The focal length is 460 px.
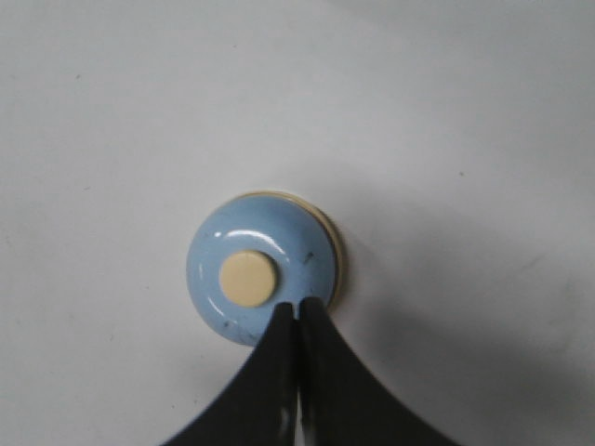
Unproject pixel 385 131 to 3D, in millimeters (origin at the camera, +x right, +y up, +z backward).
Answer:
(39, 34, -195)

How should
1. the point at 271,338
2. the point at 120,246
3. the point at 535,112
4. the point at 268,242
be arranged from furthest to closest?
the point at 120,246
the point at 535,112
the point at 268,242
the point at 271,338

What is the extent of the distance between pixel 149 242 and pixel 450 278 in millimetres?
131

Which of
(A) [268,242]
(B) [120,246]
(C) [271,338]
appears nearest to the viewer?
(C) [271,338]

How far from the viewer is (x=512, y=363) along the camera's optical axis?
185 mm

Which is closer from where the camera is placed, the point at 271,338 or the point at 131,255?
the point at 271,338

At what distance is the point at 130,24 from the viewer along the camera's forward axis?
0.707 ft

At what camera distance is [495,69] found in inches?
7.49

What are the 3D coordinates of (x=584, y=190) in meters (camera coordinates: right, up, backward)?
(0.115, 0.009, -0.184)

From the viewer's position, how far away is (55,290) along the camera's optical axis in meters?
0.212

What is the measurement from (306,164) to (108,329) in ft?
0.379

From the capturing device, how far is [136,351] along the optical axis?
8.07 inches

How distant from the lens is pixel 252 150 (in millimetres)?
202

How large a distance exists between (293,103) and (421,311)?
0.104 metres

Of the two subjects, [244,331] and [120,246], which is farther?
[120,246]

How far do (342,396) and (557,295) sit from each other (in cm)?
14.8

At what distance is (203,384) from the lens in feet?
0.660

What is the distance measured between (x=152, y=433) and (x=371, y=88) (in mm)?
178

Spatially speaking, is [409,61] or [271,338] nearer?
[271,338]

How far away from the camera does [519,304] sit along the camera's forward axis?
7.32 inches

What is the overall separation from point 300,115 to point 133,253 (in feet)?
0.318

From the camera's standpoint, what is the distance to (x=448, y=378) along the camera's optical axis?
7.42 inches

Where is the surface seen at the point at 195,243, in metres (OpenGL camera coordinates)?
(-0.037, -0.012, -0.173)
